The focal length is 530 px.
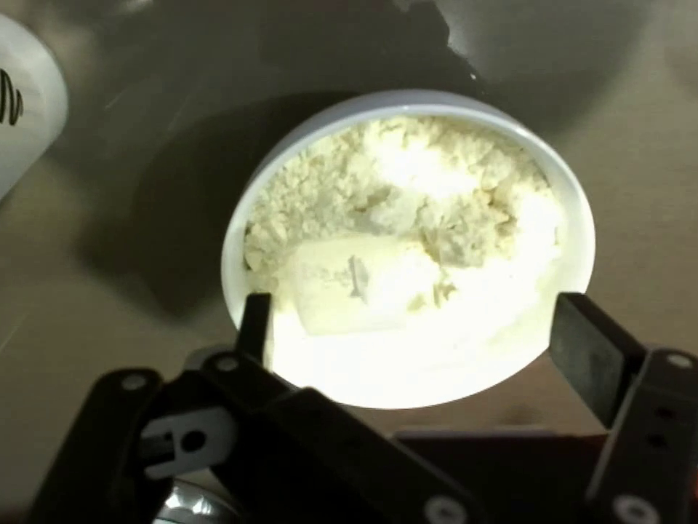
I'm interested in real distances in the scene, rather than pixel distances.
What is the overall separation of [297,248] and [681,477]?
17.1 cm

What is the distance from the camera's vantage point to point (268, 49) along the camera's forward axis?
0.808 feet

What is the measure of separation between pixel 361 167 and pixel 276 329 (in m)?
0.087

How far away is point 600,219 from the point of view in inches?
12.13

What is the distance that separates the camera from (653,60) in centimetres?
26.0

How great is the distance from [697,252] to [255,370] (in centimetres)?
30.8

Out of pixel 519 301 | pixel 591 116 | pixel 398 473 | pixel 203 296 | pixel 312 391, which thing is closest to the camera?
pixel 398 473

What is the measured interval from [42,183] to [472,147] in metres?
0.221

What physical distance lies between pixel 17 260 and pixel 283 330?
0.174 meters

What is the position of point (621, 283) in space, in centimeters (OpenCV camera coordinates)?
(16.4, 1.3, 33.5)

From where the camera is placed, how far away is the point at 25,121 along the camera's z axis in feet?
0.681

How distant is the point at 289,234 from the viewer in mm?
226

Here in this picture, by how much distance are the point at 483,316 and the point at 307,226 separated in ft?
0.313

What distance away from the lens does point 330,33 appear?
0.244 m

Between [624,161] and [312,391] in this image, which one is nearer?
[312,391]

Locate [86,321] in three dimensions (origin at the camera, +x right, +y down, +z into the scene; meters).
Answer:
(-0.166, 0.038, 0.329)

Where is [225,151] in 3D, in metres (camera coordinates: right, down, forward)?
(-0.064, -0.057, 0.272)

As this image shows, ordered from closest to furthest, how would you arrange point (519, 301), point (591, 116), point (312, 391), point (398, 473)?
point (398, 473) < point (312, 391) < point (519, 301) < point (591, 116)

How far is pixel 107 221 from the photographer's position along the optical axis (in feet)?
0.954

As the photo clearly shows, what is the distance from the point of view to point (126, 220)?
291 millimetres

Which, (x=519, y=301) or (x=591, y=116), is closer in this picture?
(x=519, y=301)

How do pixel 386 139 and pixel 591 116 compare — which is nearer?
pixel 386 139

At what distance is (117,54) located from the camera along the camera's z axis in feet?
0.797
